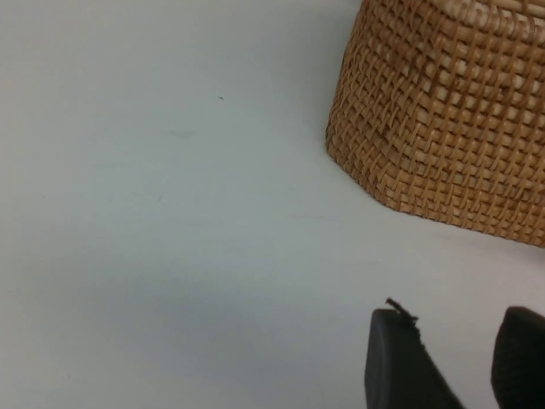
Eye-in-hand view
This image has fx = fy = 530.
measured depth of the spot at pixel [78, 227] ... 25.9 centimeters.
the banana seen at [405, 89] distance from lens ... Not in view.
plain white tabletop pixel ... [105, 230]
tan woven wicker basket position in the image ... [478, 125]
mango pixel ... Not visible.
